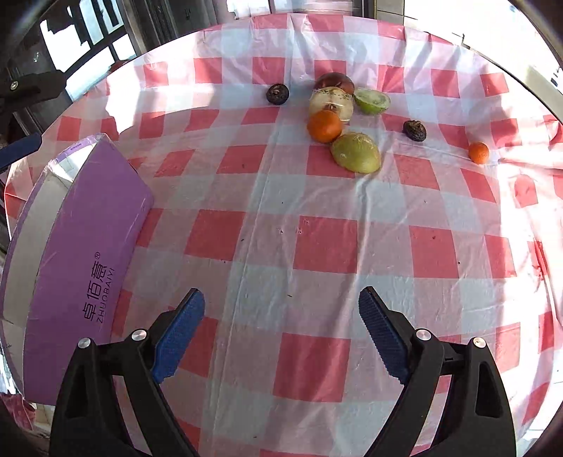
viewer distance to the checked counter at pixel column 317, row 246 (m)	0.197
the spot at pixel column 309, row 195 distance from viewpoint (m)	0.226
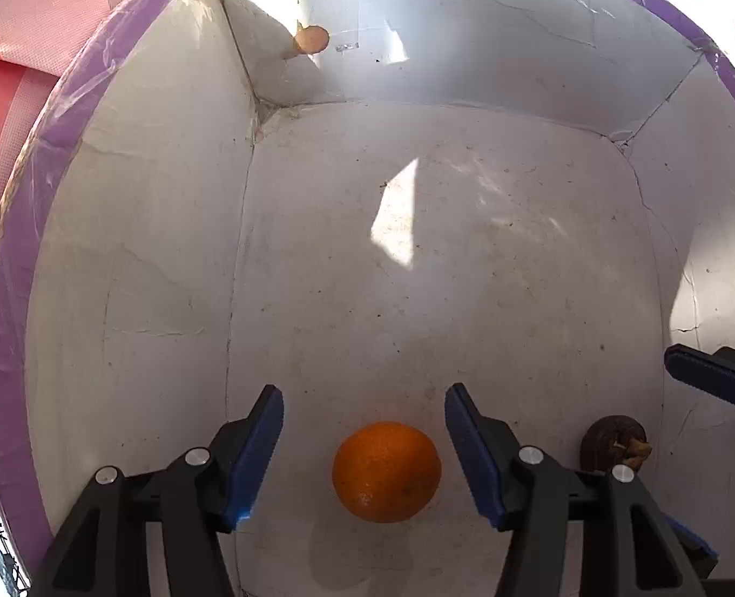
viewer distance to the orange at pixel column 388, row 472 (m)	0.098
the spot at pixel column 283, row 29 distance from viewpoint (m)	0.115
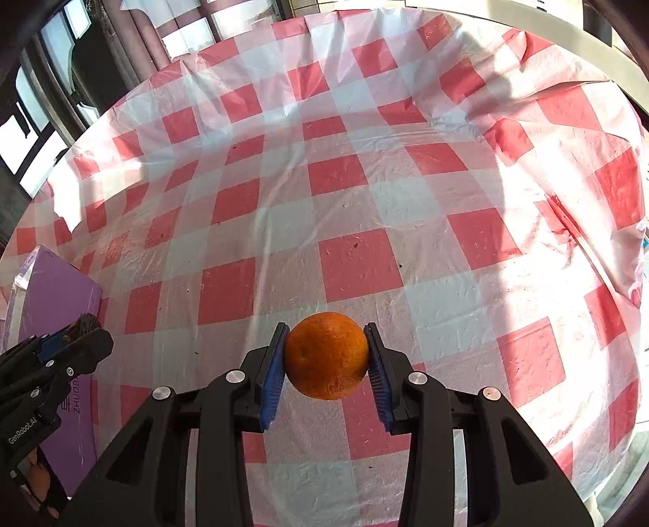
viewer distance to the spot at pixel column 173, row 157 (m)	0.345
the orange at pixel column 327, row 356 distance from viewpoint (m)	0.093
